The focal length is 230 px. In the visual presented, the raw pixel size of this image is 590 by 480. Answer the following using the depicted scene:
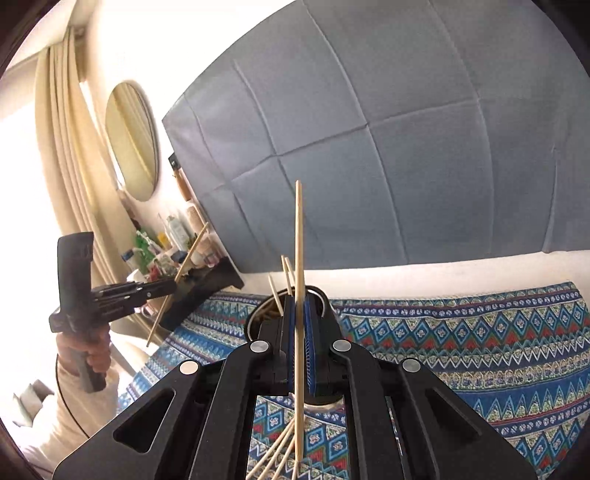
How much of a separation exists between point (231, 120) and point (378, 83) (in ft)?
1.139

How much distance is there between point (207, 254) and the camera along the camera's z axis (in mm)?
769

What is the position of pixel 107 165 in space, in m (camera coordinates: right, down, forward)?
(-1.083, -0.462, 0.913)

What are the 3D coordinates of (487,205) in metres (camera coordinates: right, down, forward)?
(0.351, -0.074, 0.296)

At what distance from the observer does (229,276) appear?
2.633 ft

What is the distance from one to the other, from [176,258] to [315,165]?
2.237 feet

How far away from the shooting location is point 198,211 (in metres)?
0.718

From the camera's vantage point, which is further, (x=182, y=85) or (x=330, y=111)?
(x=182, y=85)

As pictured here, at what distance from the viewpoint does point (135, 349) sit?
831mm

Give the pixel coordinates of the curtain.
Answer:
(55, 148)

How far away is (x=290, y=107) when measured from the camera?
0.390 m

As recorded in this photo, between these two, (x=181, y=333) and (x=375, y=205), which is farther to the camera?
(x=181, y=333)

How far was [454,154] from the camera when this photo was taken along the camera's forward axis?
11.38 inches

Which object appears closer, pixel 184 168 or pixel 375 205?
pixel 375 205

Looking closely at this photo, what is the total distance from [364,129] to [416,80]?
13.6 cm

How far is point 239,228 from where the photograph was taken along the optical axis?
0.676 metres

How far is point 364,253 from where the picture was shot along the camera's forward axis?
501mm

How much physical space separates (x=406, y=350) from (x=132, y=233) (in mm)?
1295
